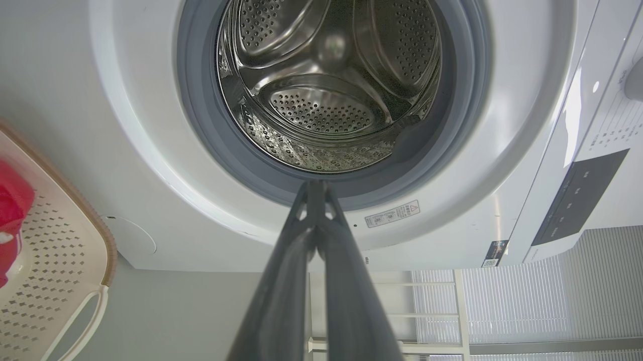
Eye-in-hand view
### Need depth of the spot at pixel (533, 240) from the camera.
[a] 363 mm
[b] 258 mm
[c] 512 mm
[a] 363 mm

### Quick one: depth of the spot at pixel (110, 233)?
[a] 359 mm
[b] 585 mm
[a] 359 mm

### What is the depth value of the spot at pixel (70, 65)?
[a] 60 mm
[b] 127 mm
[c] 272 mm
[c] 272 mm

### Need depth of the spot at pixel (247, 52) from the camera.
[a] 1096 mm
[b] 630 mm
[b] 630 mm

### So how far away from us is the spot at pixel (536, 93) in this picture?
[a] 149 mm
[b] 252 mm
[b] 252 mm

